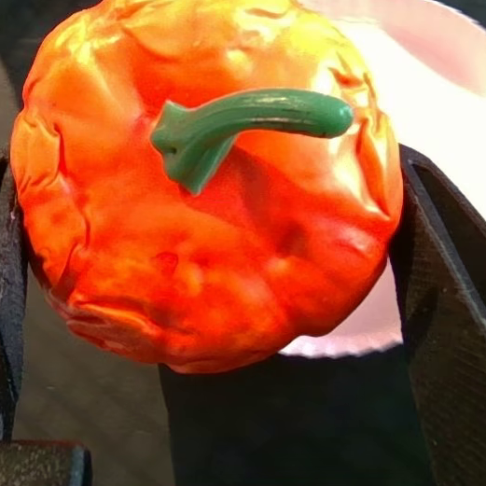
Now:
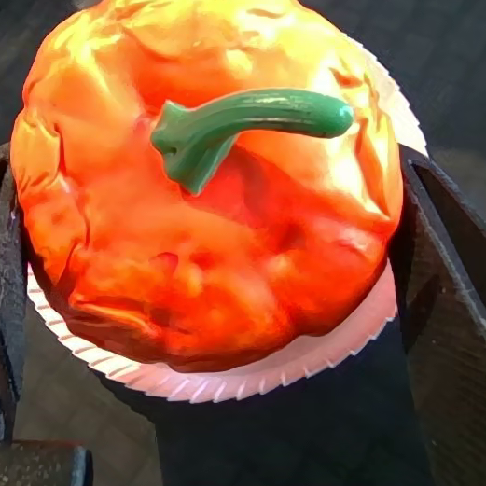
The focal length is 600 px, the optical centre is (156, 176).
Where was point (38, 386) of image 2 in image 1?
hidden
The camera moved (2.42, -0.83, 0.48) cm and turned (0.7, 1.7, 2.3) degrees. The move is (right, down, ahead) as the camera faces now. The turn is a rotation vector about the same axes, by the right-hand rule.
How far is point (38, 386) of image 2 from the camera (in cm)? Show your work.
Same point in image 1: hidden, so can't triangulate
Depth ≈ 16.0 cm
